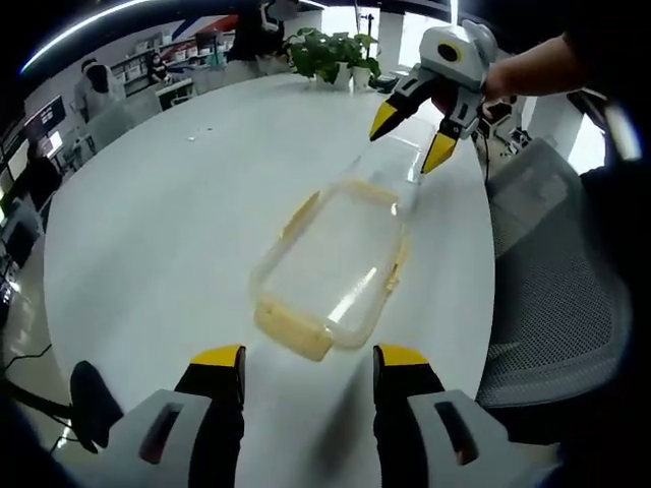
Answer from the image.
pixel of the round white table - column 163, row 203
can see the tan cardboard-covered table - NO
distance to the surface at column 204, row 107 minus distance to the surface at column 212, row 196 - 322 mm
